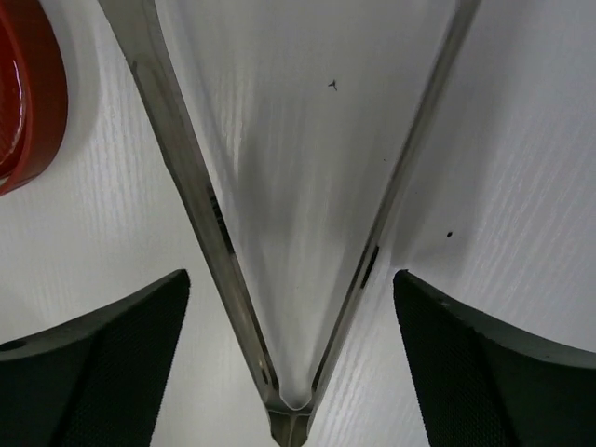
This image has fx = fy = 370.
Aligning the TCP with the red dish at (23,93) requires a shift to the left.
The camera sees the red dish at (23,93) at a depth of 13.0 cm.
